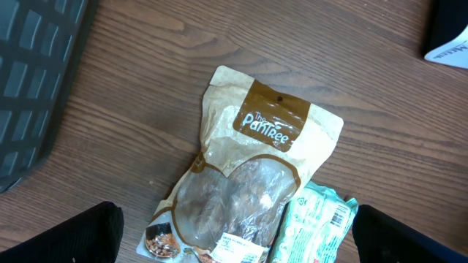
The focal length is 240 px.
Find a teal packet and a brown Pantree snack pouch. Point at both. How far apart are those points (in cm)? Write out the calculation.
Teal packet: at (319, 216), depth ≈ 26.9 cm
Brown Pantree snack pouch: at (268, 134), depth ≈ 25.2 cm
Difference in the image plane ≈ 11.2 cm
Depth difference = 26.9 - 25.2 = 1.7 cm
Distance = √(difference in the image plane² + depth difference²) = √(11.2² + 1.7²) = 11.3 cm
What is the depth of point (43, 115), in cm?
21.7
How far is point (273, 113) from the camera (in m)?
0.250
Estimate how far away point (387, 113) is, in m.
0.291
